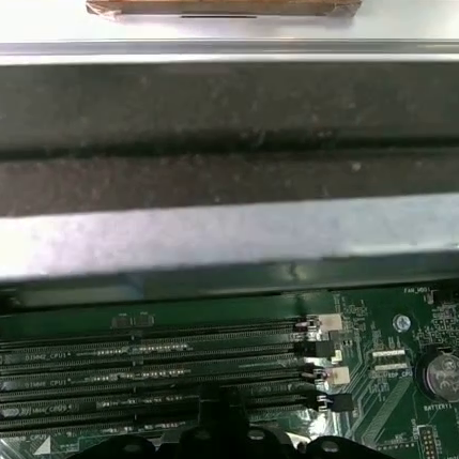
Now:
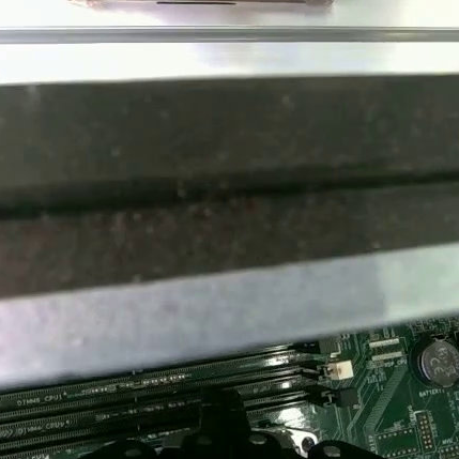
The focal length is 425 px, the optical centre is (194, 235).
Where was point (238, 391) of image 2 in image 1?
[236, 389]
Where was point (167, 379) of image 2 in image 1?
[166, 373]
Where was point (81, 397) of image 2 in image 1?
[84, 384]
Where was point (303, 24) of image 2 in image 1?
[323, 36]
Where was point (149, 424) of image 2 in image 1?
[146, 415]
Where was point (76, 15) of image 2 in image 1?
[102, 29]
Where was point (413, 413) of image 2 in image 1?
[416, 427]
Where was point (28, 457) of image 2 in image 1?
[31, 436]
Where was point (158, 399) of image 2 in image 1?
[157, 392]
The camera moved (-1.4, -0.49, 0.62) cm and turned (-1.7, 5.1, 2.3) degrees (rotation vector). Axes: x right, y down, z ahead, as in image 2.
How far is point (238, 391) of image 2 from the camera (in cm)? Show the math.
In image 1: (236, 389)
Lens distortion: small
Without the rotation = (236, 389) rotated by (1.7, -5.1, -2.3) degrees = (204, 373)
Shift in x = 204 − 238 = -34 px
Pixels from centre = 204 − 194 = 10 px
Depth = (focal length × move right − pixels from centre × move ahead) / shift = (425 × (-1.4) − 10 × 0.62) / (-34) = (-595 − 6.2) / (-34) = -601.2 / (-34) = 17.7 cm
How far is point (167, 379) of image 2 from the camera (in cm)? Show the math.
In image 1: (166, 373)
Lens distortion: small
Without the rotation = (166, 373) rotated by (1.7, -5.1, -2.3) degrees = (133, 362)
Shift in x = 133 − 167 = -34 px
Pixels from centre = 133 − 194 = -61 px
Depth = (focal length × move right − pixels from centre × move ahead) / shift = (425 × (-1.4) − (-61) × 0.62) / (-34) = (-595 − (-37.82)) / (-34) = -557.18 / (-34) = 16.4 cm
